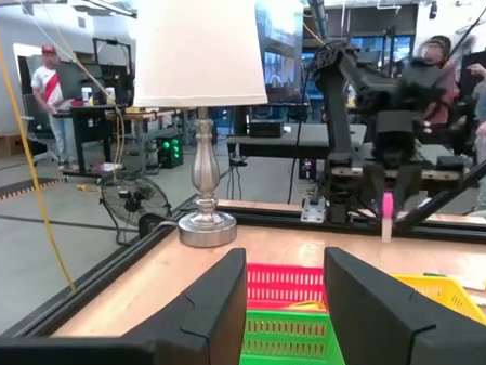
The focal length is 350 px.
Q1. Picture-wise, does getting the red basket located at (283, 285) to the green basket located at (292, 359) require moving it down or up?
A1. down

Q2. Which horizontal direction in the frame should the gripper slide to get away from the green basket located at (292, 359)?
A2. left

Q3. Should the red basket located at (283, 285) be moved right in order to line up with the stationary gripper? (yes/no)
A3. No.

